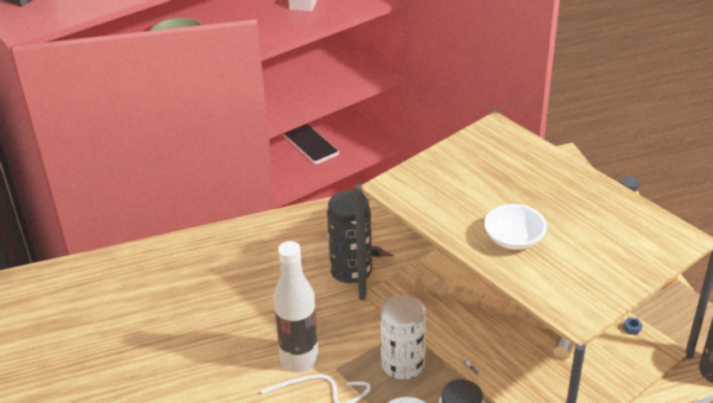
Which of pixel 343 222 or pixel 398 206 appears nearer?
pixel 398 206

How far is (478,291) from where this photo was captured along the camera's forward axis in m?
1.67

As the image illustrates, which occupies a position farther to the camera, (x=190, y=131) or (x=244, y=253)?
(x=190, y=131)

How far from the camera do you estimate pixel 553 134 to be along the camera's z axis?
3.30 m

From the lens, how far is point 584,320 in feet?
4.37

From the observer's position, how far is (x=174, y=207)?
209.0 centimetres

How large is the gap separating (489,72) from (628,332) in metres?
0.76

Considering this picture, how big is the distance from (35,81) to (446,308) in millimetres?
841

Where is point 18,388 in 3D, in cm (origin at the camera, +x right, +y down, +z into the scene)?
(-51.7, 28.6, 157.7)

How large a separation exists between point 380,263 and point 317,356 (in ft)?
0.80

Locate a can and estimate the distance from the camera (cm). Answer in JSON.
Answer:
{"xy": [403, 337], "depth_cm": 150.3}

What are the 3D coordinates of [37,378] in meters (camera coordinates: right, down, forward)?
(-0.492, 0.273, 1.592)

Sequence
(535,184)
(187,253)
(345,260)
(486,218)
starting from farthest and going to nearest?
(187,253), (345,260), (535,184), (486,218)

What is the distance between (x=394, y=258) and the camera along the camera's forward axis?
1.78m

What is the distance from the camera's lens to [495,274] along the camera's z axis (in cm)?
140.2

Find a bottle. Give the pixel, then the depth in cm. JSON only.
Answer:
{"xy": [295, 313], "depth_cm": 150.3}

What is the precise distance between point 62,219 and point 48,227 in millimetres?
150

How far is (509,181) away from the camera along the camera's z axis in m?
1.55

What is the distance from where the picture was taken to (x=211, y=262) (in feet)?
5.85
